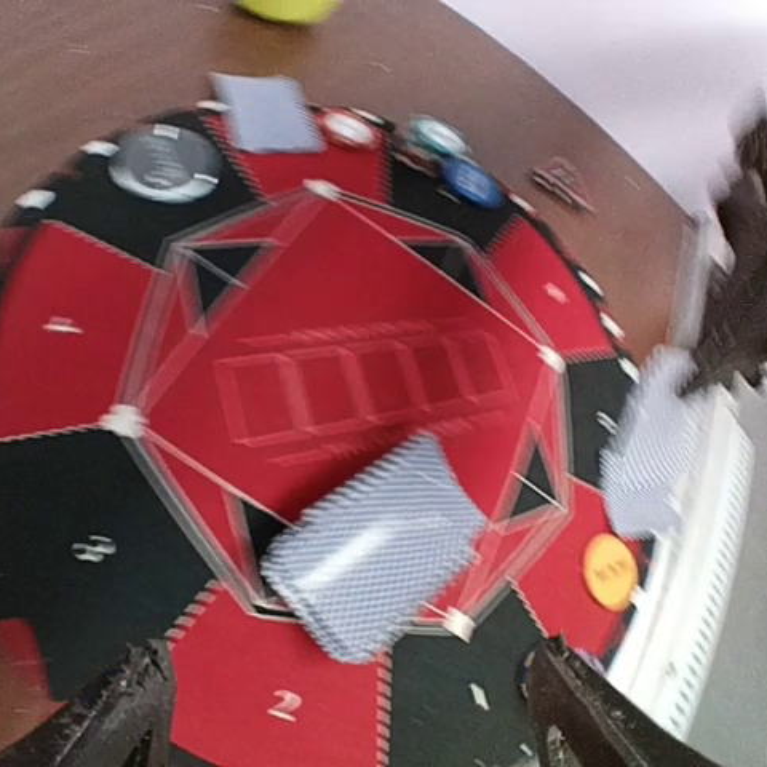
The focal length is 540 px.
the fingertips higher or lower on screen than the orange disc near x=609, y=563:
lower
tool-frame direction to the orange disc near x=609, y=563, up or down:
down
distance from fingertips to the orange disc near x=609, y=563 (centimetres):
29.6
